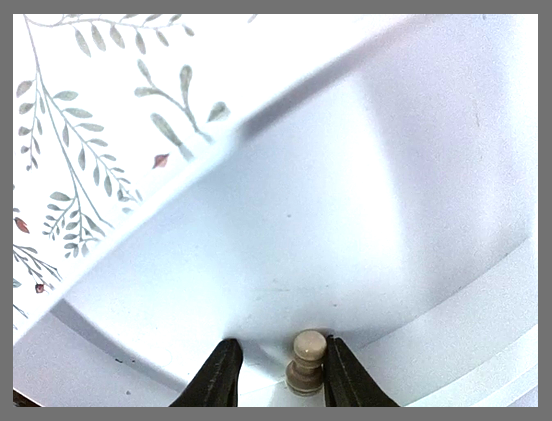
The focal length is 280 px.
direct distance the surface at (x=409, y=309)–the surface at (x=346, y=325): 0.026 metres.
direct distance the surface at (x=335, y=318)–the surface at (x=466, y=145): 0.068 metres.
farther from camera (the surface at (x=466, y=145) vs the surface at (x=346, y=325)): The surface at (x=346, y=325).
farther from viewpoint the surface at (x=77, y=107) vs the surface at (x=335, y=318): The surface at (x=335, y=318).
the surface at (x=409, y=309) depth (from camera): 0.092 metres.
